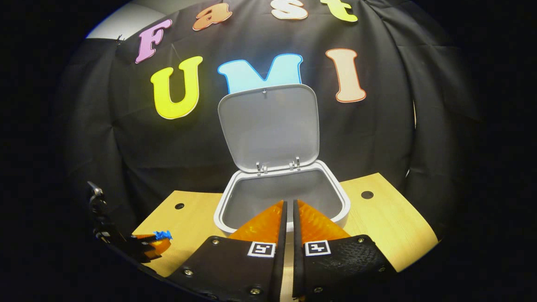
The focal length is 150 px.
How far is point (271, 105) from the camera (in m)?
0.278
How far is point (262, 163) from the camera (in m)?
0.327
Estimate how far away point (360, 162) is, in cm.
68.1
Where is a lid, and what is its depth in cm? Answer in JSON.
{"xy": [269, 114], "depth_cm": 28.5}
